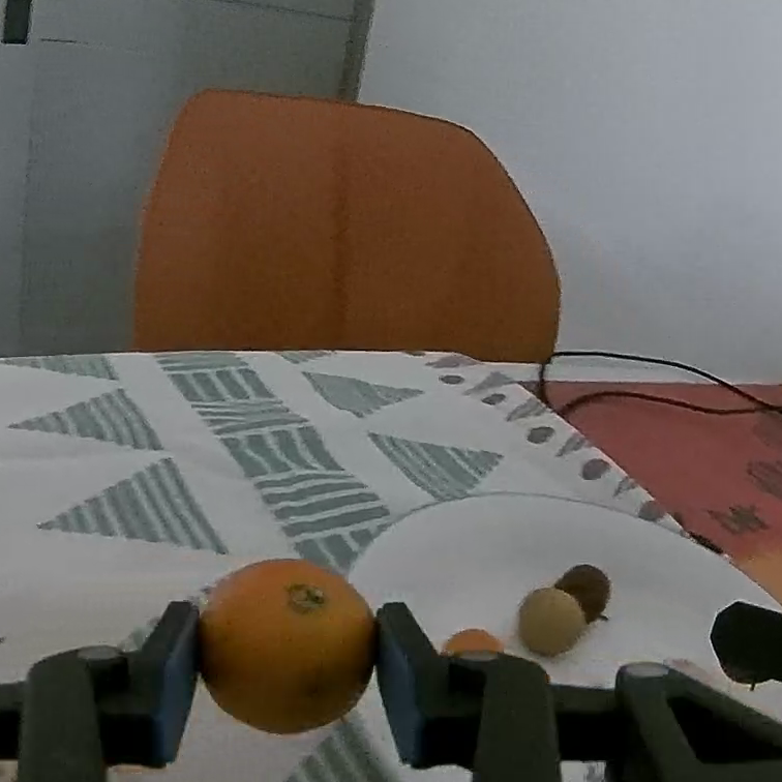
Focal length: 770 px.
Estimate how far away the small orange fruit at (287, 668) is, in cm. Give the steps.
Real size ≈ 3.2 cm
Edge pixels: (287, 560), (287, 733)
Apparent size = 733 - 560 = 173 px
Distance = focal length * real size / apparent size = 770 * 3.2 / 173 = 14.2 cm
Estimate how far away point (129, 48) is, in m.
1.411
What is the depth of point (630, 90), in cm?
95.4
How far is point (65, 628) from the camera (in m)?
0.260
